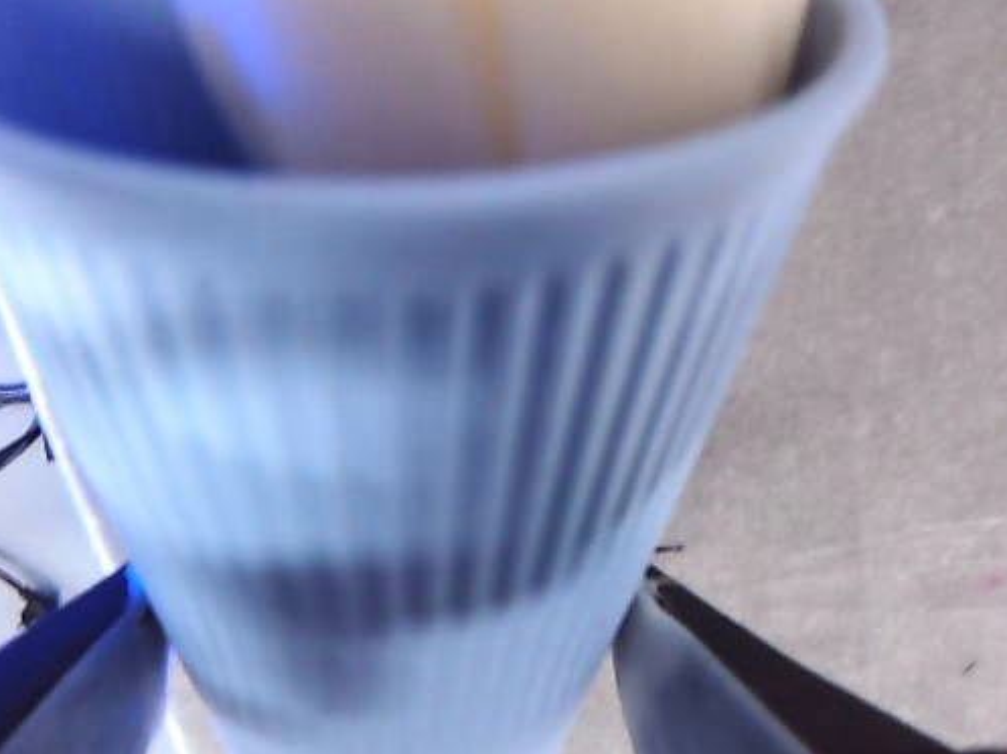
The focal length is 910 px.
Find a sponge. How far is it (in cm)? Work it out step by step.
Location: (541, 27)
Endpoints: (191, 43), (795, 43)
Size in the image = 795 - 191 = 604 px
Real size ≈ 6.4 cm
Distance from the camera = focal length · real size / size in the image = 910 · 6.4 / 604 = 9.6 cm
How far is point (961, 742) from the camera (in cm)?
33.9
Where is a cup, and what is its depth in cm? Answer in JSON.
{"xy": [400, 465], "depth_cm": 7.7}
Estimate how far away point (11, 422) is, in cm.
102.2
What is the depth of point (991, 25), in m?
0.201
